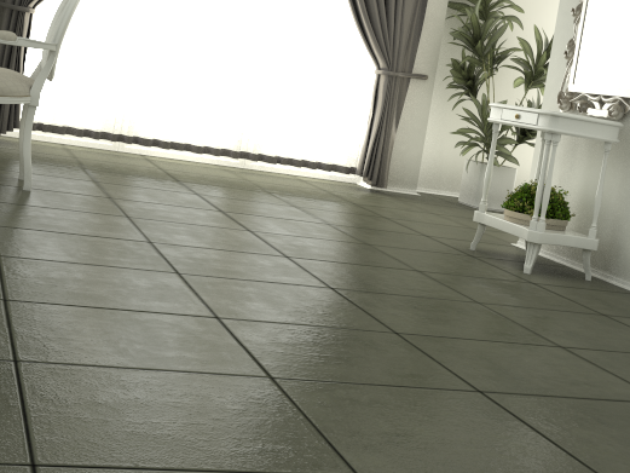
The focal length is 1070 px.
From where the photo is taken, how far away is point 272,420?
238 centimetres

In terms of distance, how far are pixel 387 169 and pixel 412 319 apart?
476 centimetres

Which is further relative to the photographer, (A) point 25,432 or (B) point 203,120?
(B) point 203,120

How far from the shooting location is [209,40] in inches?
312

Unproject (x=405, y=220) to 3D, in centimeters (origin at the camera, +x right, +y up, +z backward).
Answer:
(57, 10, -668)

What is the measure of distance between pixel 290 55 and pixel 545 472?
607 cm

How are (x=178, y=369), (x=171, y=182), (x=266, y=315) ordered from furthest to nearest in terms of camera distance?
(x=171, y=182), (x=266, y=315), (x=178, y=369)

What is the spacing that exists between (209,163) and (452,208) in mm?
1926

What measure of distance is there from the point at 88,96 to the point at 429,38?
276 cm

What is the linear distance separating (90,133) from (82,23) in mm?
799

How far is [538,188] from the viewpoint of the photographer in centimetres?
522

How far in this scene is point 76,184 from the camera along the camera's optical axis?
19.0 feet

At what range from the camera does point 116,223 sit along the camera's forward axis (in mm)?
4710

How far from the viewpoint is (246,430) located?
7.50 feet

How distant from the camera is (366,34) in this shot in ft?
26.4

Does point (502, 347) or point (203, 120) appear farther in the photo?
point (203, 120)

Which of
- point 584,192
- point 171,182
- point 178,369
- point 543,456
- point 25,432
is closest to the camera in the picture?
point 25,432

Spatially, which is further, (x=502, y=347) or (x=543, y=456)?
(x=502, y=347)

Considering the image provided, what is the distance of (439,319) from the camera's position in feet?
12.3

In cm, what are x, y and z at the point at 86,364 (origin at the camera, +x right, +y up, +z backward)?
(-53, -30, -256)

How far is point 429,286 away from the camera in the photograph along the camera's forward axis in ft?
14.5

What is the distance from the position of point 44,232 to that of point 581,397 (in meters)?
2.18

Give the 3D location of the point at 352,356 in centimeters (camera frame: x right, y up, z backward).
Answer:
(11, -33, -305)
